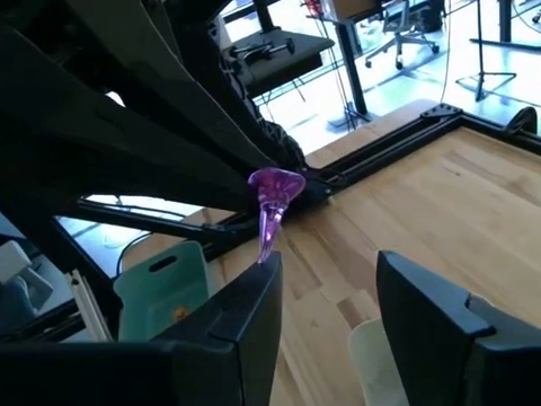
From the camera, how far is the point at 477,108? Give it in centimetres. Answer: 227.0 centimetres
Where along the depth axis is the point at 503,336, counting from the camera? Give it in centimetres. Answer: 5.7 centimetres
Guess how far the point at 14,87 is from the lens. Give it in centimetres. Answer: 9.7 centimetres
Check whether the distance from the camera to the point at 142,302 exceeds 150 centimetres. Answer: no
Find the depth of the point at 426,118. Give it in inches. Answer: 28.9 inches
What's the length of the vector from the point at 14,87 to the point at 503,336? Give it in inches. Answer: 4.8 inches
